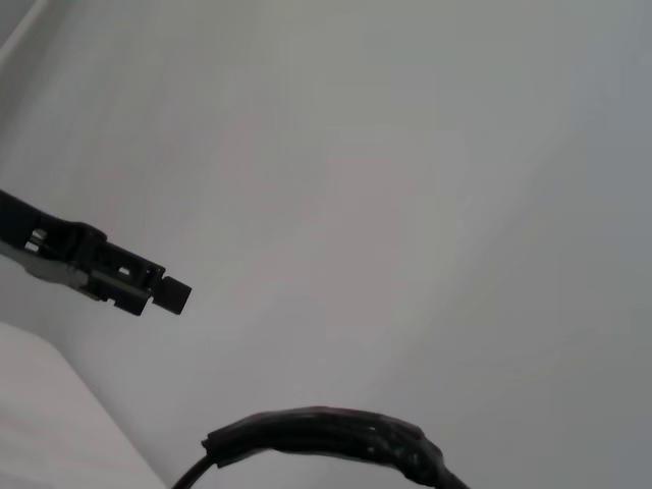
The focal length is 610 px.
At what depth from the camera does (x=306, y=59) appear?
720 mm

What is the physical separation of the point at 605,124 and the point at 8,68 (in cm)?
97.8

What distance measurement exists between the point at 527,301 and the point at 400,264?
120 millimetres

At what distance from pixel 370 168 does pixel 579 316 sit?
9.92 inches

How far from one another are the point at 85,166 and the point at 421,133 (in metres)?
0.53

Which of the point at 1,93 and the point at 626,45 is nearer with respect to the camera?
the point at 626,45

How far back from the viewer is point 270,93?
73.3cm

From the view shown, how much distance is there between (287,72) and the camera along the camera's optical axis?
73.0 cm

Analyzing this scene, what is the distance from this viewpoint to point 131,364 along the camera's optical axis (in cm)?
70.2

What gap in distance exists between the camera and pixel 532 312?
479 mm

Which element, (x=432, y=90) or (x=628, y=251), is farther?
(x=432, y=90)

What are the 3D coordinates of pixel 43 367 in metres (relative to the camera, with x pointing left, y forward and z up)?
(0.331, 0.713, -0.139)

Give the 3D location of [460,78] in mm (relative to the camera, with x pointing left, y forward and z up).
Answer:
(-124, 598, 161)

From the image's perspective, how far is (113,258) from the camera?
14.45 inches

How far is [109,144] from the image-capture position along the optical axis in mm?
874

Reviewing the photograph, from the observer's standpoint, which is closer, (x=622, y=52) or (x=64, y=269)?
(x=64, y=269)

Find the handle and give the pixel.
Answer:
[327, 432]

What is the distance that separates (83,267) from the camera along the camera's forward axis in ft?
1.17
